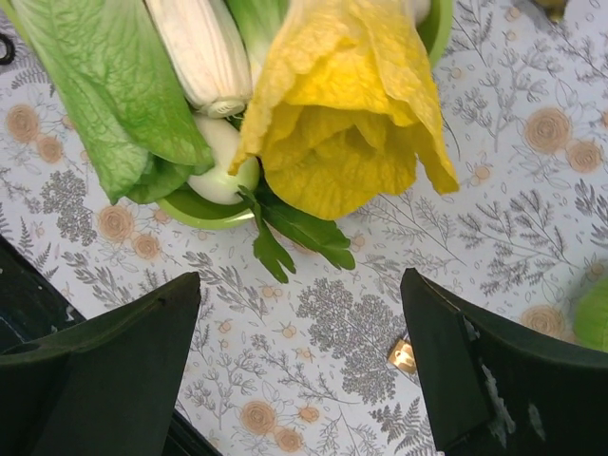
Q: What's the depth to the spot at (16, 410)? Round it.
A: Approx. 0.06 m.
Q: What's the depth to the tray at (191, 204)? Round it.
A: Approx. 0.31 m.
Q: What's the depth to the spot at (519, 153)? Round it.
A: Approx. 0.34 m.
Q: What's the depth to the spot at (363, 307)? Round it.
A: Approx. 0.37 m.
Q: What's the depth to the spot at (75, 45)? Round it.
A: Approx. 0.23 m.
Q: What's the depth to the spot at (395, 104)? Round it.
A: Approx. 0.17 m.
